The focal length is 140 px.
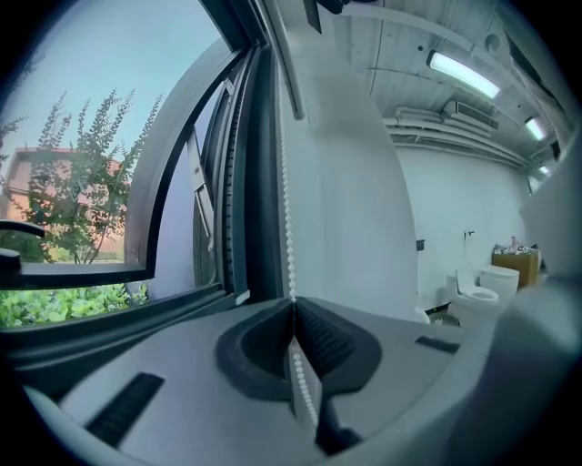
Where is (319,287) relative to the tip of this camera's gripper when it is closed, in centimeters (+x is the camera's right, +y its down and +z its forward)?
(3.5, 3.3, 9.3)

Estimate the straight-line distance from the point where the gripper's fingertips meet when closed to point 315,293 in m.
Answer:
0.11

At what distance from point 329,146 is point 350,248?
0.591 feet

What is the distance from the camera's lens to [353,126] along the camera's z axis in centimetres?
20.7

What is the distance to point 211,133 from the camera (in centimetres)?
23.7

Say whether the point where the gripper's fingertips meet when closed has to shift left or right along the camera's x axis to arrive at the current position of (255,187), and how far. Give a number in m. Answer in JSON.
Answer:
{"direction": "left", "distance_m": 0.062}

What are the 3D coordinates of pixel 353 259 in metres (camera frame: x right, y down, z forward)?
(0.092, 0.042, 0.195)

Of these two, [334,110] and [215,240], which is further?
[334,110]

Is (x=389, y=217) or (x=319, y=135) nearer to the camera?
(x=389, y=217)

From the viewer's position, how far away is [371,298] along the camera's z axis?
0.18m

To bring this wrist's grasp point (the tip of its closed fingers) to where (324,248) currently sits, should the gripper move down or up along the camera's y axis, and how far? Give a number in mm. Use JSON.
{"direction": "up", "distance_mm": 27}

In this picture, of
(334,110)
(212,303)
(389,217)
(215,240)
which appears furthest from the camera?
(334,110)

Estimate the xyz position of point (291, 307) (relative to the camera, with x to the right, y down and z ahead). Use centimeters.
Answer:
(-0.1, 5.9, 10.0)

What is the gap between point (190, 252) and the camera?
221 mm

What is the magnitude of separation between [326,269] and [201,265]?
0.20 metres

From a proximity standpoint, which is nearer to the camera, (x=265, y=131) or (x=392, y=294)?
(x=392, y=294)

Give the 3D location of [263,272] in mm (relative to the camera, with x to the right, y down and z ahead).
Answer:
(-40, 56, 183)

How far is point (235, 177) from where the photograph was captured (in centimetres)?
15.9

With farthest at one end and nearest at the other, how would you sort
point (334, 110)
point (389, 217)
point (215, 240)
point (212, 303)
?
point (334, 110) > point (389, 217) > point (215, 240) > point (212, 303)

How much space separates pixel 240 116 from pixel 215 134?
0.356 ft

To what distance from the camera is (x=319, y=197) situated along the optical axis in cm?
21.3

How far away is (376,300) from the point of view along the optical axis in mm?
182

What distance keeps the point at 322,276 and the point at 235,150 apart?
0.22 m

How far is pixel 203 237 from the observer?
0.20 meters

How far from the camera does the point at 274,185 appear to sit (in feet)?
0.64

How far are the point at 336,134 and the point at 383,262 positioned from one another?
0.23 metres

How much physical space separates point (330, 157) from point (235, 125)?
162 millimetres
